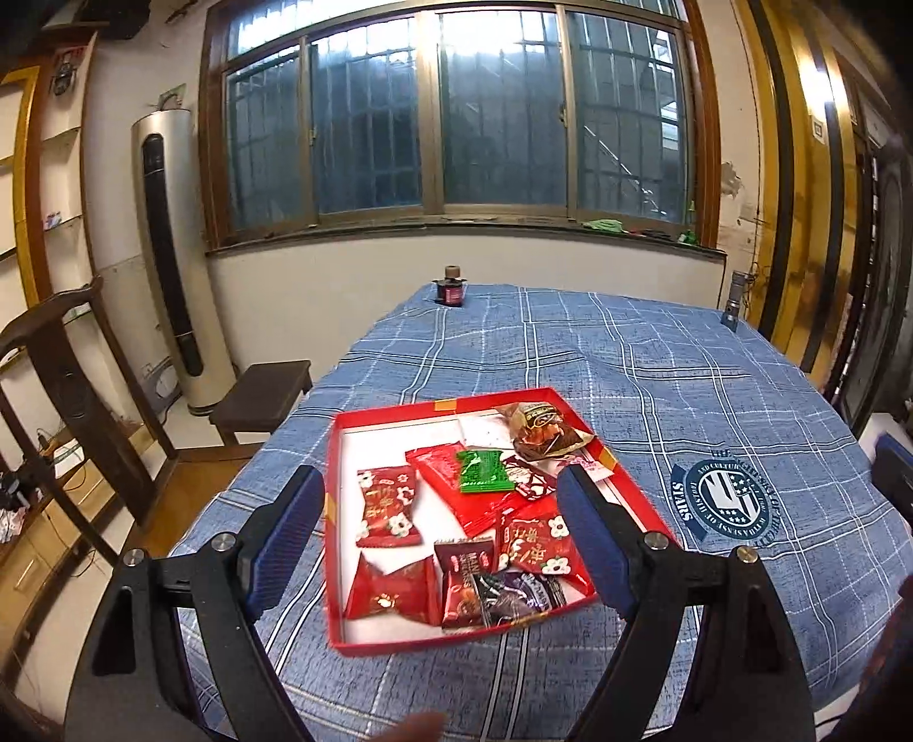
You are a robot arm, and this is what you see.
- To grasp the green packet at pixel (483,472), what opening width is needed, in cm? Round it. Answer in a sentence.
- Measured across, the green packet at pixel (483,472) comes to 4 cm.
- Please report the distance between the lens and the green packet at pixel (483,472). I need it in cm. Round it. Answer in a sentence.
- From the lens, the green packet at pixel (483,472) is about 29 cm away.
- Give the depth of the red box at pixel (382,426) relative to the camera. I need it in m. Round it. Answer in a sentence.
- The red box at pixel (382,426) appears at a camera distance of 0.39 m.
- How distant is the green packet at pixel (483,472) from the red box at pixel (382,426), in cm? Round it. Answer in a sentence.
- The estimated distance from the green packet at pixel (483,472) to the red box at pixel (382,426) is 15 cm.
